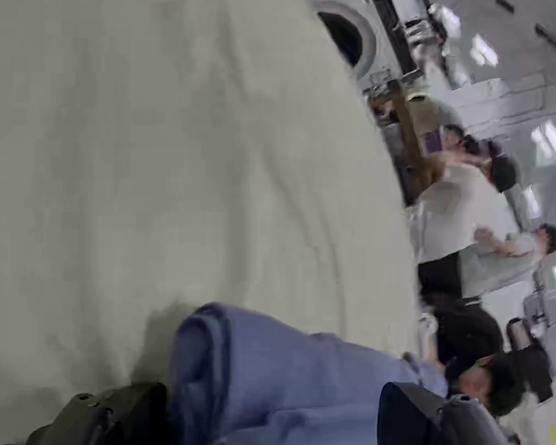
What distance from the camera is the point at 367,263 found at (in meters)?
0.409

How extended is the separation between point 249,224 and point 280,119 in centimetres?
12.5

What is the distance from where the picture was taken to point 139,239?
106mm

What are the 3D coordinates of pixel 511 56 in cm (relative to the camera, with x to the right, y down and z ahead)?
(551.6, -405.4, 530.9)

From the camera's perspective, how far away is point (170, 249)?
0.389ft

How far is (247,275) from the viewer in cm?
16.2

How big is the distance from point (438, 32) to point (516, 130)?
5962 millimetres

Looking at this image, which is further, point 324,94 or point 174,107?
point 324,94

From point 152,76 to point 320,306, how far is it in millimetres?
198

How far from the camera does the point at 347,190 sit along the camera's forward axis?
408mm

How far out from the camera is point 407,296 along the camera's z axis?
2.441ft

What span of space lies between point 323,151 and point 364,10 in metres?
1.137

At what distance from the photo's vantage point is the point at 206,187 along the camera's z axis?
5.87 inches

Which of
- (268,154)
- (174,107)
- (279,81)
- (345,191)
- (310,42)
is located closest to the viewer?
(174,107)

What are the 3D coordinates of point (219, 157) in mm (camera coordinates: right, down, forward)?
(-32, -36, 164)

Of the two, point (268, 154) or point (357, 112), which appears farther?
point (357, 112)

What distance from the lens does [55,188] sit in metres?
0.080

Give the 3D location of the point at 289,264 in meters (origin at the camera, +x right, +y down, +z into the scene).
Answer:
(0.008, 0.028, 0.207)

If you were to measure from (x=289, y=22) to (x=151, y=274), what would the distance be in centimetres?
45.8

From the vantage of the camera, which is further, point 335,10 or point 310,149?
point 335,10

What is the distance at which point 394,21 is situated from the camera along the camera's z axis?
1.108 m

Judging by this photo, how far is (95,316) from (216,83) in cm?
15.4

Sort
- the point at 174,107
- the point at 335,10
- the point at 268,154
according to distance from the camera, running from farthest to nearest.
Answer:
the point at 335,10, the point at 268,154, the point at 174,107
